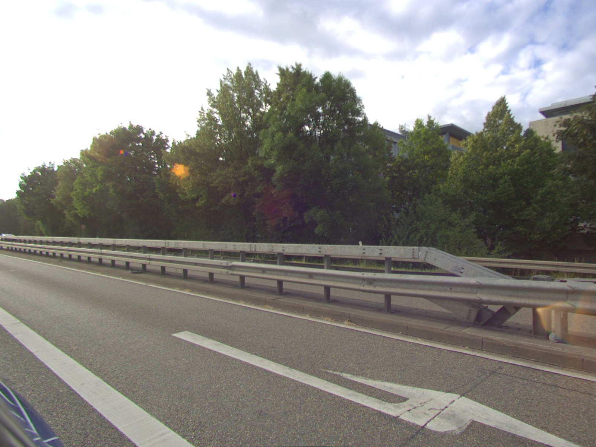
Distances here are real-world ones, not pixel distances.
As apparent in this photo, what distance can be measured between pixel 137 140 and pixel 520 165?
38.7 metres

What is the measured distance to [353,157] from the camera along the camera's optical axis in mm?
21153

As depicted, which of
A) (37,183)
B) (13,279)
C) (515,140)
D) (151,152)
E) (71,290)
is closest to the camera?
(71,290)

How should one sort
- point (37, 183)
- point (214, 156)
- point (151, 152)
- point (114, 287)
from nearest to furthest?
point (114, 287) → point (214, 156) → point (151, 152) → point (37, 183)

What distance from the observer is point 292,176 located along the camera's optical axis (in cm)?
2058

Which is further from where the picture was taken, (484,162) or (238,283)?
(484,162)

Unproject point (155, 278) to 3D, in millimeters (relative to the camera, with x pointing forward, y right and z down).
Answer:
(10879, -4061, 1534)

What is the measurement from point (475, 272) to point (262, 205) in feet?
65.9

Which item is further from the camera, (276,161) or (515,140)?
(515,140)

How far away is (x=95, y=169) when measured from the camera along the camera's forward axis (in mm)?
42862

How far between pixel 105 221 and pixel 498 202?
41.5 metres

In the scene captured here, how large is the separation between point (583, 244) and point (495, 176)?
13923 mm

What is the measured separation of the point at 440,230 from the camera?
1843cm

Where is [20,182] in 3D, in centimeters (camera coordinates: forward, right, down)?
(6365, -4572, -657)

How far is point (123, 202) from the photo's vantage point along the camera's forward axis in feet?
127

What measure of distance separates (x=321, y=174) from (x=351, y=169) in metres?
2.09

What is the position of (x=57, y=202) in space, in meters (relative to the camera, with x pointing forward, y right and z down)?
(53.11, -33.21, -2.90)

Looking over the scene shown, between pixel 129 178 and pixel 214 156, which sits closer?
pixel 214 156

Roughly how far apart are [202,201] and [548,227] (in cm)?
2279

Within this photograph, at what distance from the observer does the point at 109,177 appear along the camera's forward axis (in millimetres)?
40457

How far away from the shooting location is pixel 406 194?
36631 mm

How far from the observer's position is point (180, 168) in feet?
92.8

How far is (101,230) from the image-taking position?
50.3 metres
